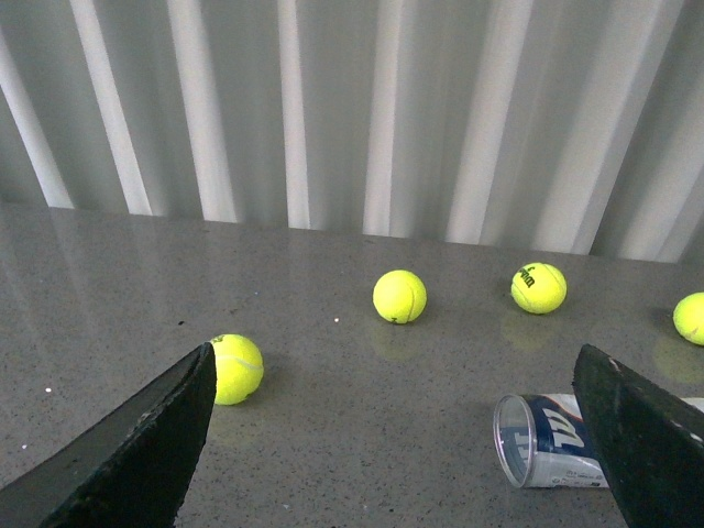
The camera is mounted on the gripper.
Say the depth of the spot at pixel (x=570, y=337). Use inches.
~21.8 inches
Compute the depth of the spot at pixel (x=286, y=360) in camera coordinates. Use inches.
~19.3 inches
What's the distance to the can from the camera position (inches)?
~13.3 inches
